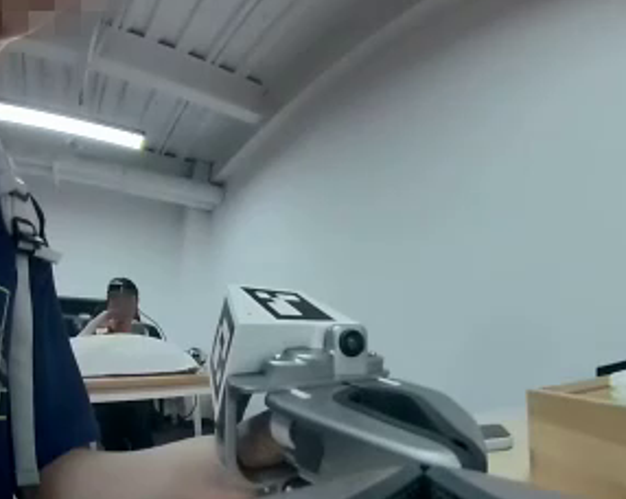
Comparing how far the point at (423,178) and the point at (515,239) are from the camera, the nearer is the point at (515,239).
The estimated depth of the point at (397,25) from the camera is 1.8 meters.
The distance from the camera to the point at (213,239) exceeds that to the point at (425,14) by 2.1 meters.
The distance from the camera to the point at (246,171) is 3.3 meters.
A string stretched from the point at (397,25) to the point at (423,178) would measure 1.1 meters.
